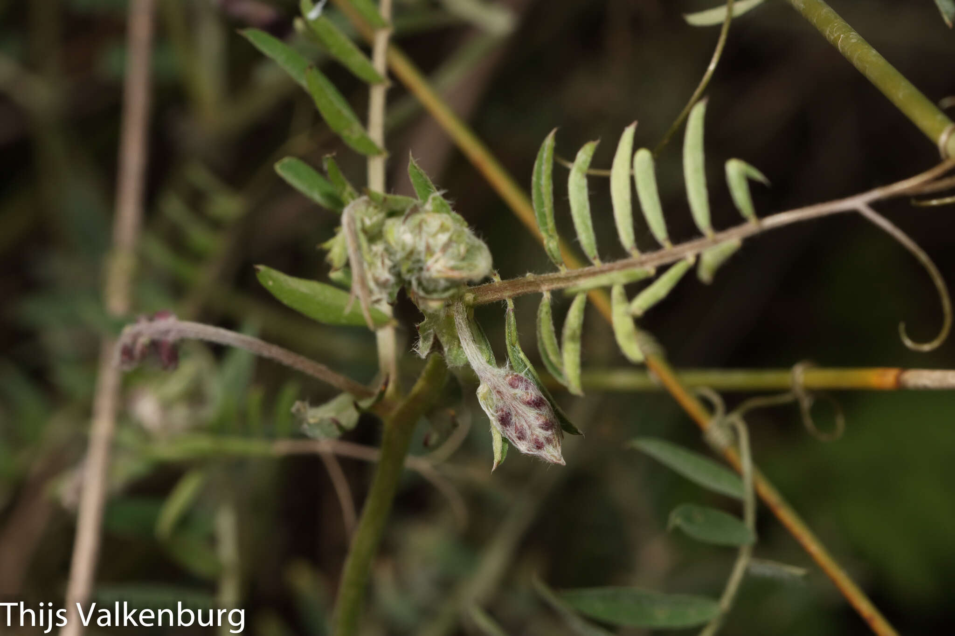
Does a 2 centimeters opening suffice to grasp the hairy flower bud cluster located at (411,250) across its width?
Yes

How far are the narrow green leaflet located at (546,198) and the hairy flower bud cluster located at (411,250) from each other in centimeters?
2.0 centimeters

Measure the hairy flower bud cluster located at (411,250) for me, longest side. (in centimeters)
1.5 centimeters

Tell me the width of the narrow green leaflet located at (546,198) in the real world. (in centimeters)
0.2 centimeters

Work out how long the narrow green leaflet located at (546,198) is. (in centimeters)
1.3 centimeters

